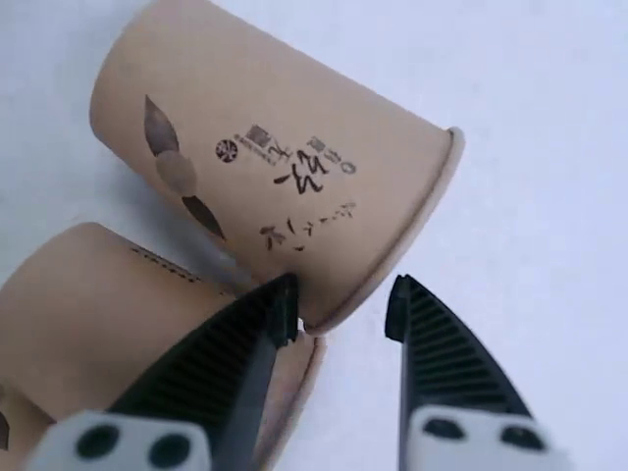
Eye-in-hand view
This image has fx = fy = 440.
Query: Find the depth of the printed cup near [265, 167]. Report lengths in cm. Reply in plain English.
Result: It's about 11.6 centimetres away.
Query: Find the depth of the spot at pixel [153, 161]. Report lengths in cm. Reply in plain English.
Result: It's about 13.3 centimetres away.
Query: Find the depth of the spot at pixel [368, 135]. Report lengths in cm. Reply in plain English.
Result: It's about 11.7 centimetres away.
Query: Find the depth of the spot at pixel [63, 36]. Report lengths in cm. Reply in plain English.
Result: It's about 15.0 centimetres away.
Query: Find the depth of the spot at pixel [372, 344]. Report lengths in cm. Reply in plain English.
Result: It's about 18.1 centimetres away.
